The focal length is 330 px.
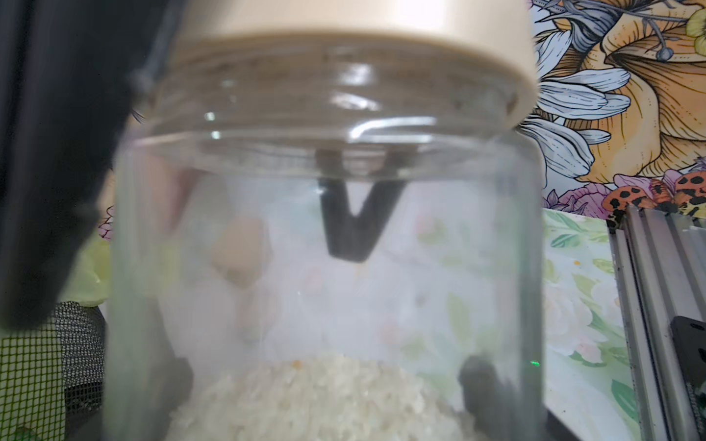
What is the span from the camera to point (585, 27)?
453mm

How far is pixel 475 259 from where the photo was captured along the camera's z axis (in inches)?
3.37

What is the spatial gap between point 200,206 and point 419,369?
2.20 inches

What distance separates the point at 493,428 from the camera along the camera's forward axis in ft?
0.299

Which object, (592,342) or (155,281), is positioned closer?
(155,281)

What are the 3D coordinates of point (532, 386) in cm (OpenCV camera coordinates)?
(14.3, 12.4, 29.3)

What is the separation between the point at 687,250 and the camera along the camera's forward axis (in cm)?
47.3

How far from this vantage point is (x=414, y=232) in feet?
0.252

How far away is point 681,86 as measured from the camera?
44.9cm

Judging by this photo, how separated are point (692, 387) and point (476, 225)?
0.390 m

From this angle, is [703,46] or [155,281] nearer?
[155,281]

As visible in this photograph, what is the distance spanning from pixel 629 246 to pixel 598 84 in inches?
8.52

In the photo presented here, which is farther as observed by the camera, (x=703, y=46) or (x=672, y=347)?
(x=703, y=46)

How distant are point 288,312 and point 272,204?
0.068 feet

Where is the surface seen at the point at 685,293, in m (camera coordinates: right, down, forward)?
(0.380, 0.076, 0.422)

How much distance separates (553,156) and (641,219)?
143mm

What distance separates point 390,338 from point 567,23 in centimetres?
55.6

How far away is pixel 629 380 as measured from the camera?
0.351 meters

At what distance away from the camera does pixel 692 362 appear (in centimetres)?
34.9

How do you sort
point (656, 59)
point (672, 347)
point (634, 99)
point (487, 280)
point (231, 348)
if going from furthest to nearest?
point (634, 99) → point (656, 59) → point (672, 347) → point (487, 280) → point (231, 348)

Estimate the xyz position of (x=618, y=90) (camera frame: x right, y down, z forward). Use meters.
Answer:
(0.368, -0.172, 0.479)

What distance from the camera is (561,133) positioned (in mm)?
541

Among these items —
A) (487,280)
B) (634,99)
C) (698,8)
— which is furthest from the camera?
(634,99)
